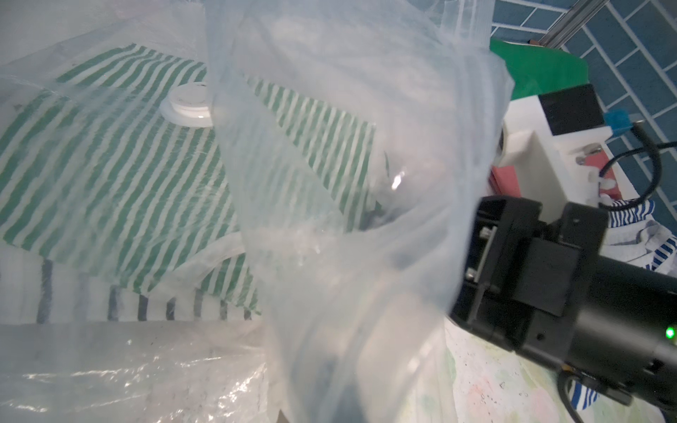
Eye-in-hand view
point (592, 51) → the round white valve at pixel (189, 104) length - 31 inches
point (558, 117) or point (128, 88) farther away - Point (128, 88)
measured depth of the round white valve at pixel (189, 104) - 9 inches
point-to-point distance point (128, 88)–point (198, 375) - 10 inches
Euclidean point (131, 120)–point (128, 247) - 5 inches
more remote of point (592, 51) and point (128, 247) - Point (592, 51)
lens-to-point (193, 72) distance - 10 inches
